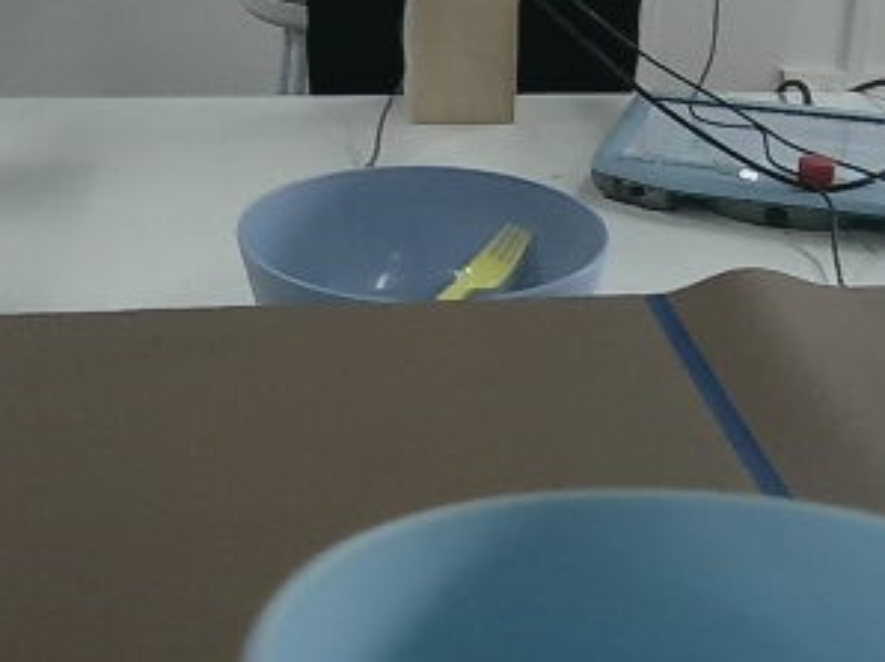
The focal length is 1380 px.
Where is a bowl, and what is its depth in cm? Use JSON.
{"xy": [384, 233], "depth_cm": 79.6}
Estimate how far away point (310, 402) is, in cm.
54.3
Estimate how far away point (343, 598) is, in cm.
15.2
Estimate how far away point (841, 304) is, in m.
0.650
